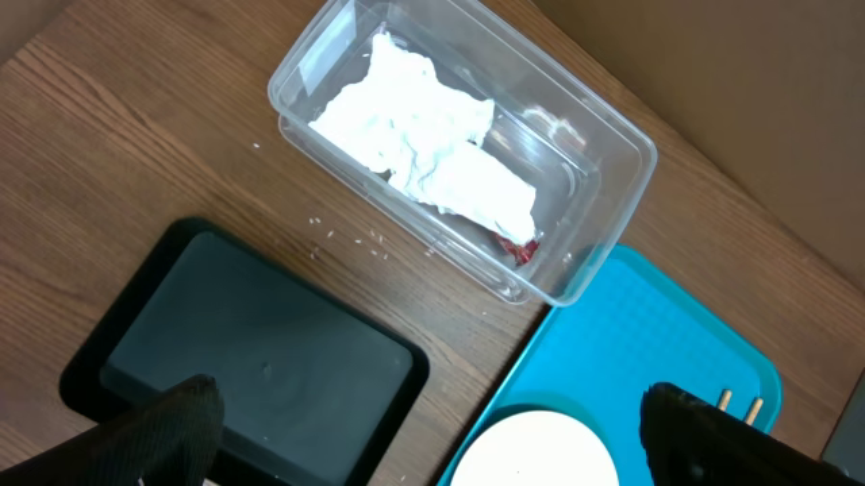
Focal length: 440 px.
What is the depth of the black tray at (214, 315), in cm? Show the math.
Actual size ≈ 28.5 cm
Edges: (117, 301), (379, 458)
Size in pixels = √((379 - 117)² + (458 - 301)²) = 305 px
Depth = focal length × actual size / size in pixels = 440 × 28.5 / 305 = 41.1 cm
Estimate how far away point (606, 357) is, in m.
0.494
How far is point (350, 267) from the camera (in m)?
0.447
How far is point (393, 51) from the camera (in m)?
0.457
